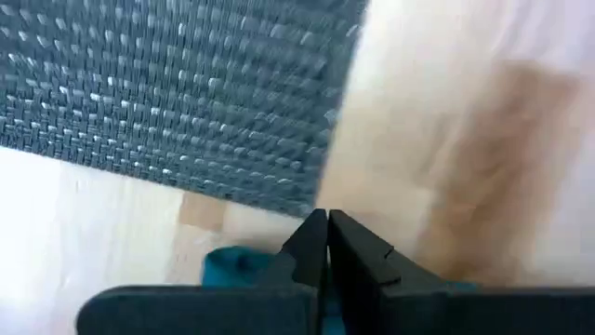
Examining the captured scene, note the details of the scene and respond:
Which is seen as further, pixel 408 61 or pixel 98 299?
pixel 408 61

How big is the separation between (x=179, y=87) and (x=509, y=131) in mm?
128

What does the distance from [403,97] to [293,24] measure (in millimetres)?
49

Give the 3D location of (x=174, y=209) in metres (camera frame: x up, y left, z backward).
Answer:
(-0.016, 0.050, -0.119)

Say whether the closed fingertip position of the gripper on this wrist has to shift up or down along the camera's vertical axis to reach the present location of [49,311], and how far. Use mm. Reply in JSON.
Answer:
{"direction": "down", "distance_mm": 40}

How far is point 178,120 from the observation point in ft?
0.37

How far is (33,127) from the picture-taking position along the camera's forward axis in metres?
0.11

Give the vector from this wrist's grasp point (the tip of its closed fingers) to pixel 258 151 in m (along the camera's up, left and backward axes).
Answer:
(0.026, 0.026, -0.006)

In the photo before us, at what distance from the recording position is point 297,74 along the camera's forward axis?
11.1 cm

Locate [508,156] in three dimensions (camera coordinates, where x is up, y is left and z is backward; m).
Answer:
(0.006, -0.083, -0.119)

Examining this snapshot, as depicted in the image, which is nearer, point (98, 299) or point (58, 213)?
point (98, 299)

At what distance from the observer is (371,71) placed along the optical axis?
0.11m

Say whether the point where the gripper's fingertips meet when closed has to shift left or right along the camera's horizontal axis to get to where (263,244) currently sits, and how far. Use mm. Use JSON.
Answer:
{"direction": "left", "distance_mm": 25}

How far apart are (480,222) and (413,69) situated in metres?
0.07

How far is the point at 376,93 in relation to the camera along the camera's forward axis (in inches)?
4.46

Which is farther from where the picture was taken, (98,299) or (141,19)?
(141,19)

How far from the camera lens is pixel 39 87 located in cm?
11.0

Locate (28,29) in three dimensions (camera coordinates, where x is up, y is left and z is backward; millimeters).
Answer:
(50, 96, -106)

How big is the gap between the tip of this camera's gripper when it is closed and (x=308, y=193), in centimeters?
1.6

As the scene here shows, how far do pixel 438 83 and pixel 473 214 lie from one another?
0.06 metres

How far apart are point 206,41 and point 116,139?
0.05 m

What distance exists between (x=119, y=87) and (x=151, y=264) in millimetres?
70

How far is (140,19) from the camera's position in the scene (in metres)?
0.11

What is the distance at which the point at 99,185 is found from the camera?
11.7cm

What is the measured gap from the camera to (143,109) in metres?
0.11
